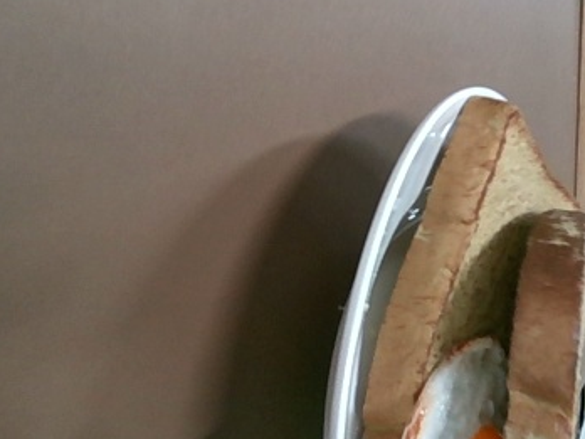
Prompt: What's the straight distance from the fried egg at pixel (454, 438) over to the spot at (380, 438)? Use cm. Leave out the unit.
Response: 3.2

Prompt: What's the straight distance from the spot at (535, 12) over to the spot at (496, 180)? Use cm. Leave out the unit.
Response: 29.5

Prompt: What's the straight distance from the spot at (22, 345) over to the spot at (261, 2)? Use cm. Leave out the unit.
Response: 10.4

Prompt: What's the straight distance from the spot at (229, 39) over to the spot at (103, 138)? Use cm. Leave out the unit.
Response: 4.7

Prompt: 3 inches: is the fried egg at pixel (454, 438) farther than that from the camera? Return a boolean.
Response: true

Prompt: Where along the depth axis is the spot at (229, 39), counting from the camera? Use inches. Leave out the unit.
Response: 6.5

